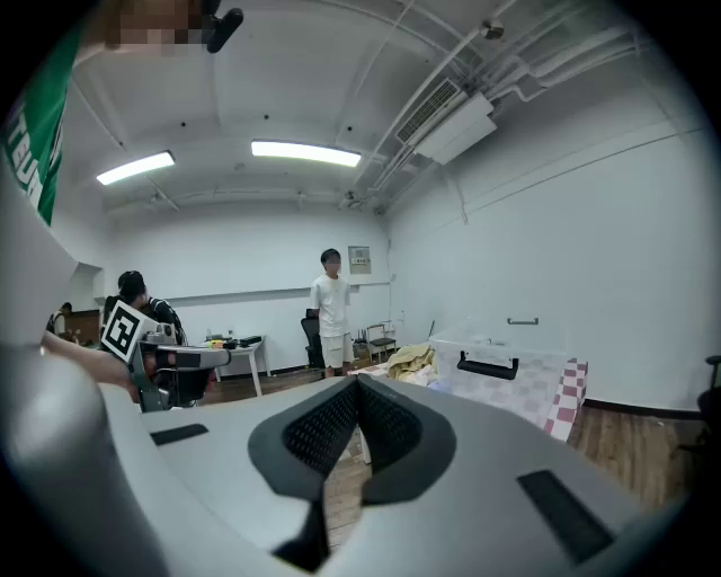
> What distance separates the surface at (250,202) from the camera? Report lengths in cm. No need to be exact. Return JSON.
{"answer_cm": 250}
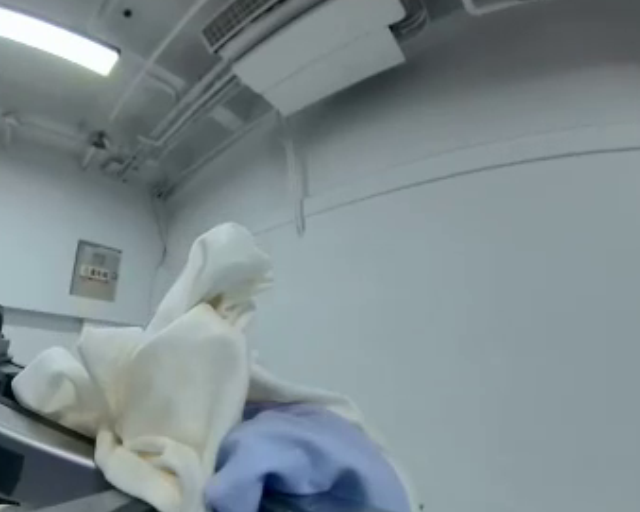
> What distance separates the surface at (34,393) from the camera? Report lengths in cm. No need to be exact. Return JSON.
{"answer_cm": 6}
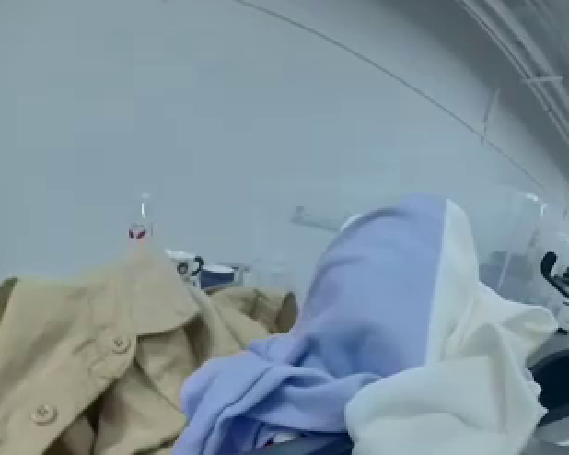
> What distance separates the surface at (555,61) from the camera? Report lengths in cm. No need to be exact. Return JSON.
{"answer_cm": 196}
